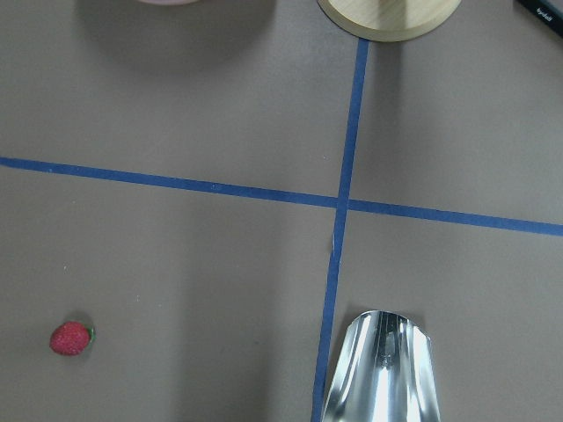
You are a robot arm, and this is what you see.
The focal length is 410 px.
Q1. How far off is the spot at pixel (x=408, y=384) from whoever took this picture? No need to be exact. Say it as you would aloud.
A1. three hundred forty-five millimetres

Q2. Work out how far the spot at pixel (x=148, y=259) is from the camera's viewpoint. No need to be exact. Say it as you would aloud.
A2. three hundred eighty-nine millimetres

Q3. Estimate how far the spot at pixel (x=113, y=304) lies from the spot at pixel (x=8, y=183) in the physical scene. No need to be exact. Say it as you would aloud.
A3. one hundred sixty-two millimetres

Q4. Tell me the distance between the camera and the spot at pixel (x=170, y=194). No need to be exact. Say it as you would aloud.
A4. three hundred ninety-one millimetres

